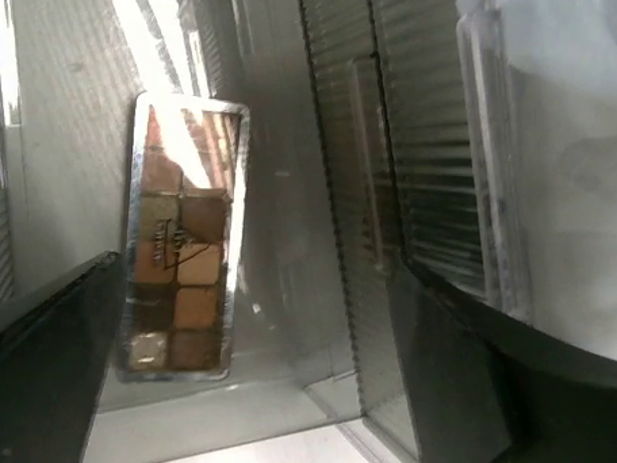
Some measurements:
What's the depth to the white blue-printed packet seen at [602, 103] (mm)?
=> Roughly 109mm.
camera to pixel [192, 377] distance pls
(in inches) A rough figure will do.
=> Roughly 10in.
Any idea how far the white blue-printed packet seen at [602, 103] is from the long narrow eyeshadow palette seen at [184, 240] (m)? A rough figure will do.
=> Roughly 0.18m.
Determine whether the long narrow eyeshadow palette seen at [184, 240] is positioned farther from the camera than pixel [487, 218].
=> Yes.
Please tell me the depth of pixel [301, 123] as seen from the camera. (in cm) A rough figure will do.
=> Roughly 27cm.
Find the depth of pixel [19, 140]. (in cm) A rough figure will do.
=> Roughly 22cm.
